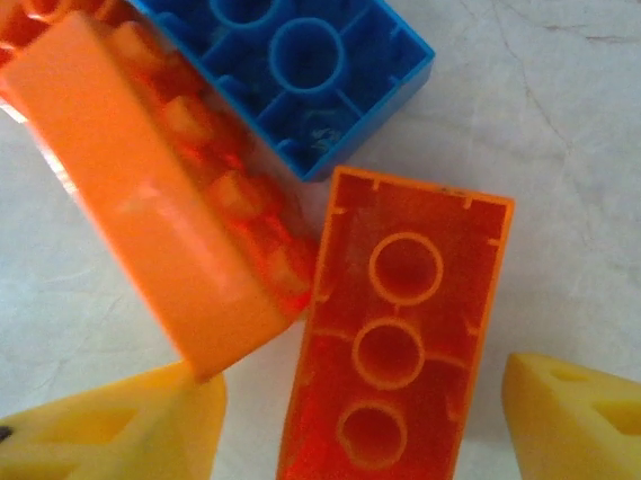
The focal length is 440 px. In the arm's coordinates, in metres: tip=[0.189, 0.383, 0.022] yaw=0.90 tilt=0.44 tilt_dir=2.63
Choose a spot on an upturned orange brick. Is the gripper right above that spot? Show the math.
Upturned orange brick: at (394, 345)
Spot straight below the gripper: (362, 378)
Error right in the image ≈ 0.007 m
Error up in the image ≈ 0.009 m
Image right, in the arm's axes = (cos(yaw), sin(yaw)) = (cos(0.90), sin(0.90)) = (0.622, 0.783)
Image up, in the arm's axes = (-sin(yaw), cos(yaw)) = (-0.783, 0.622)
Move = error right × image right + error up × image up = 0.007 × (0.622, 0.783) + 0.009 × (-0.783, 0.622) = (-0.003, 0.011) m
New position = tip + move = (0.189, 0.383) + (-0.003, 0.011) = (0.186, 0.394) m
Length of the move = √((-0.003)² + 0.011²) = 0.011 m
Lined up (within 0.02 m)? 0.011 < 0.02, so yes
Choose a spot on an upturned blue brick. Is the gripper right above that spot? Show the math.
Upturned blue brick: at (270, 41)
Spot straight below the gripper: (362, 378)
Error right in the image ≈ -0.016 m
Error up in the image ≈ 0.068 m
Image right, in the arm's axes = (cos(yaw), sin(yaw)) = (cos(0.90), sin(0.90)) = (0.622, 0.783)
Image up, in the arm's axes = (-sin(yaw), cos(yaw)) = (-0.783, 0.622)
Move = error right × image right + error up × image up = -0.016 × (0.622, 0.783) + 0.068 × (-0.783, 0.622) = (-0.063, 0.030) m
New position = tip + move = (0.189, 0.383) + (-0.063, 0.030) = (0.126, 0.413) m
Length of the move = √((-0.063)² + 0.030²) = 0.070 m
Lined up (within 0.02 m)? 0.070 ≥ 0.02, so no
